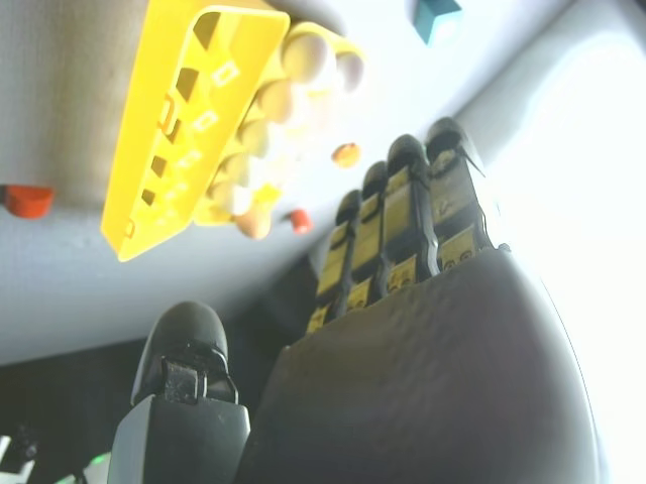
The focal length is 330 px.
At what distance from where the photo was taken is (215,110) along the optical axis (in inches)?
9.11

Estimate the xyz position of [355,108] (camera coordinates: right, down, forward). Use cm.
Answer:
(1.6, -16.1, 36.9)

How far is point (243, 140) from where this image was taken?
0.268 meters

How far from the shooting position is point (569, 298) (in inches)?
20.99

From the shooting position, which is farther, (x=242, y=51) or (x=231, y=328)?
(x=231, y=328)

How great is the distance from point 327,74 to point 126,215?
0.180 meters

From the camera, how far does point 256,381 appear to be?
0.860 metres

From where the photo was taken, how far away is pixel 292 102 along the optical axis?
0.749 feet

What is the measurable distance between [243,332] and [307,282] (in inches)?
9.24

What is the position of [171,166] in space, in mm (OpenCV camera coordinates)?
(-129, -64, 247)

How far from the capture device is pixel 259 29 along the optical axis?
18.8 centimetres

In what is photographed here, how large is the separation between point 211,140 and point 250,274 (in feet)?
1.515

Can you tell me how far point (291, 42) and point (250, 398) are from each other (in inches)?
33.00

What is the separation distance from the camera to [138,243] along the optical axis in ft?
0.894

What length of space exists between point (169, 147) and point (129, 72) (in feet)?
0.169

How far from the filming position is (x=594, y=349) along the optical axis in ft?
1.581

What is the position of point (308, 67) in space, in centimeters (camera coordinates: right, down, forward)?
(-2.2, -11.9, 21.1)

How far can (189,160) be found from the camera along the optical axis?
0.257 m

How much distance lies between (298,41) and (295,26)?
13mm

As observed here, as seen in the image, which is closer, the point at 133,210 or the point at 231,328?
the point at 133,210
